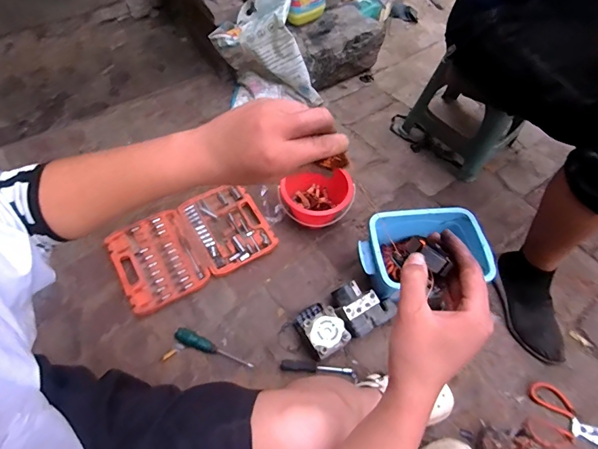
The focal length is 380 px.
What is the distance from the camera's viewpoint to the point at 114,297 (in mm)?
922

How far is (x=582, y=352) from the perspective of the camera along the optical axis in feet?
2.952

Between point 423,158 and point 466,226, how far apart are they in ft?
1.195

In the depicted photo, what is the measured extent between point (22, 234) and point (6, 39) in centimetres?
135.9

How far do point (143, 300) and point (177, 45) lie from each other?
0.939 meters

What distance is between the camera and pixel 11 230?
308 millimetres

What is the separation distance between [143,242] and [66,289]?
207 mm

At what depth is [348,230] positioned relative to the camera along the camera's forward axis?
104.5cm

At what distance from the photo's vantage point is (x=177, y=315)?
91.1 centimetres

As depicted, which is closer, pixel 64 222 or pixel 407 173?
pixel 64 222

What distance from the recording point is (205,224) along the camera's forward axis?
3.345 feet

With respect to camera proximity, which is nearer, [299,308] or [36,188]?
[36,188]

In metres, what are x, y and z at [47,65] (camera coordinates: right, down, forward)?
(-0.879, -0.556, 1.327)

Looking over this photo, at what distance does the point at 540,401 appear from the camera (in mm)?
822

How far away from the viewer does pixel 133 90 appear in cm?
131.3

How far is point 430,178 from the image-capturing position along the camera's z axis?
1.146 metres

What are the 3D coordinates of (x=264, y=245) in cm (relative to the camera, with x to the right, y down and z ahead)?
(-9.1, 5.4, 99.3)

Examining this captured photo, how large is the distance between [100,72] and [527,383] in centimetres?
152.5

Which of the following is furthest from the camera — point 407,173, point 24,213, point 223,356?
point 407,173

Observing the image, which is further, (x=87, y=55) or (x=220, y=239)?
(x=87, y=55)

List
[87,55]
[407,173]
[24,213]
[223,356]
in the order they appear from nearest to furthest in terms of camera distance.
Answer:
[24,213] → [223,356] → [407,173] → [87,55]

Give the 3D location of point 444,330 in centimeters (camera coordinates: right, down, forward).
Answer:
(11.3, 8.2, 29.4)

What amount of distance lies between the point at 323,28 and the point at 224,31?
310mm
